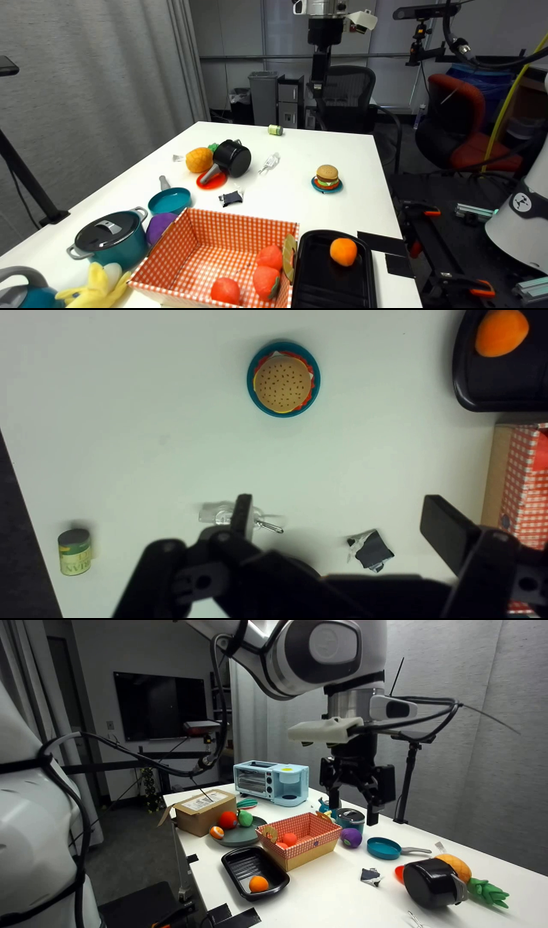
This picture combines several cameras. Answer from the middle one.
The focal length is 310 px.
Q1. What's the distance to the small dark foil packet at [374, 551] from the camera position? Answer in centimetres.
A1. Approximately 51.9 cm.

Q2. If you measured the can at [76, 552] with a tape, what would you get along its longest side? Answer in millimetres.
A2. Probably 75 mm.

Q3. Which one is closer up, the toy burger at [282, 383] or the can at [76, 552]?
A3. It's the toy burger.

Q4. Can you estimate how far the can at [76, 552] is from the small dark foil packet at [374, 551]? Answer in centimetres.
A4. Around 48.0 cm.

